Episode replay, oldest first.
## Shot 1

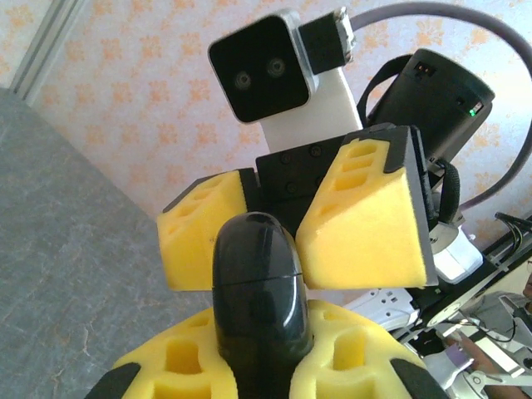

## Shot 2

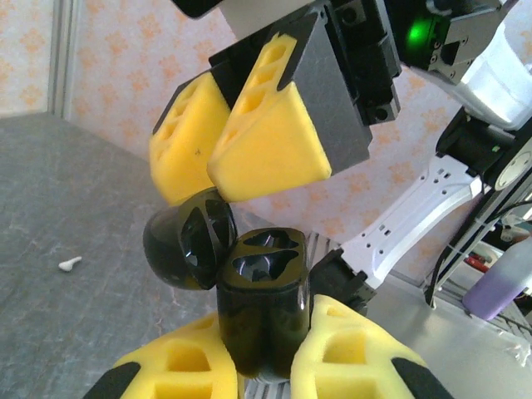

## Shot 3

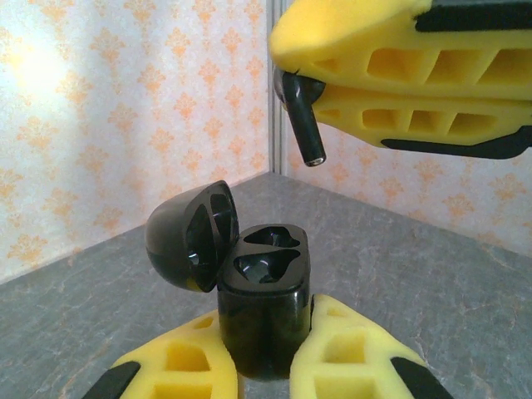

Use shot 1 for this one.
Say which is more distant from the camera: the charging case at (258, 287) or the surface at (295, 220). surface at (295, 220)
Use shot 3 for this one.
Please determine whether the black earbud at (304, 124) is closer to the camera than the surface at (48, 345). Yes.
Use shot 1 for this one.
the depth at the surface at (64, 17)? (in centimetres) 71.0
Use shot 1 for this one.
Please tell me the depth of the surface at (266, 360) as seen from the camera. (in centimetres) 6.5
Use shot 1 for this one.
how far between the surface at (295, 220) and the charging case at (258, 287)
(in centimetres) 10.3
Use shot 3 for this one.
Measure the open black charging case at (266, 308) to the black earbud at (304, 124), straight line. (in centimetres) 4.6
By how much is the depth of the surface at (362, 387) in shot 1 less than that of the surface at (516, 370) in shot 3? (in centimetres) 32.4
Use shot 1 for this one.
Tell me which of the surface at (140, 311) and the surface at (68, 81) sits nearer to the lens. surface at (140, 311)
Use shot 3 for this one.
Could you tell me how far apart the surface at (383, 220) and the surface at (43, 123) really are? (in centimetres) 65.6
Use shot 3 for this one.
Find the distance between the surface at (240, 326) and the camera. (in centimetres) 6.7
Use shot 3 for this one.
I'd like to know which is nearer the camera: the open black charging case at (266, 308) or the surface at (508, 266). open black charging case at (266, 308)
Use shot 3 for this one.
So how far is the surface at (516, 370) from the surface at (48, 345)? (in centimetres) 57.7
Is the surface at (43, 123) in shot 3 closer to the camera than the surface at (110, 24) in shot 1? Yes.
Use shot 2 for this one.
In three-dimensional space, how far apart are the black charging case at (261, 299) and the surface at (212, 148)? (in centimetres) 9.5
